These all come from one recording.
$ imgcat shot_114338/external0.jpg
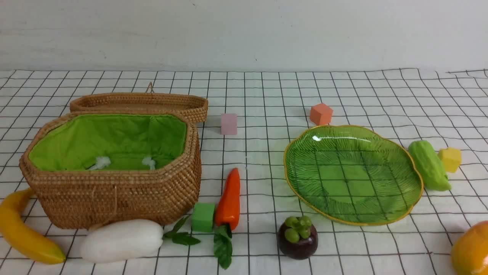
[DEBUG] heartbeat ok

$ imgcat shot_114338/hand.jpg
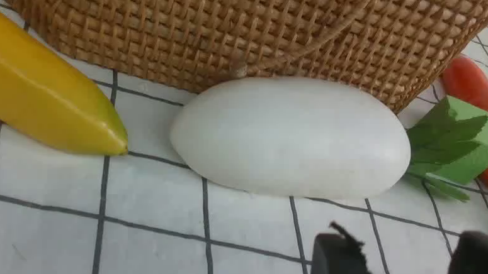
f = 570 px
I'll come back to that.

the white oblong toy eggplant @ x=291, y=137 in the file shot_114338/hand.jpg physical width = 5.8 cm
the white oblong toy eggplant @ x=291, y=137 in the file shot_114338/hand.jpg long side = 12.0 cm
